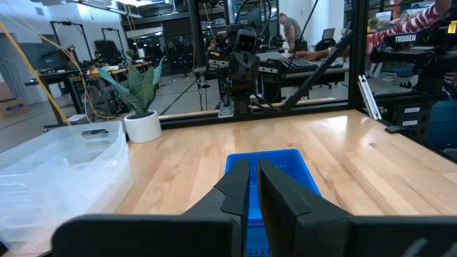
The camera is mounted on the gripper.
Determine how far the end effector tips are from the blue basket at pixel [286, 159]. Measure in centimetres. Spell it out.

Twenty-seven centimetres.

